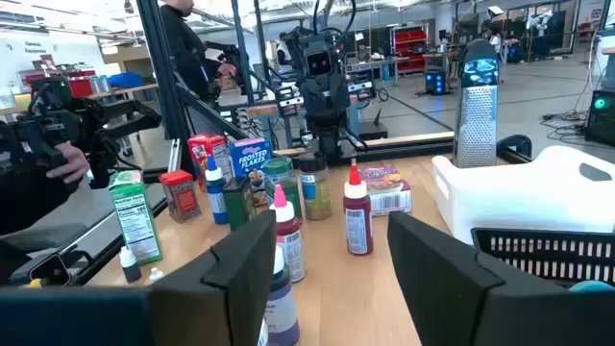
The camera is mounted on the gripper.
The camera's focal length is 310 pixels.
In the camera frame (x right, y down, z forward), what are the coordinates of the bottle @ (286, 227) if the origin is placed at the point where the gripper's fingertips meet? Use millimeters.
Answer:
[-33, 44, 242]
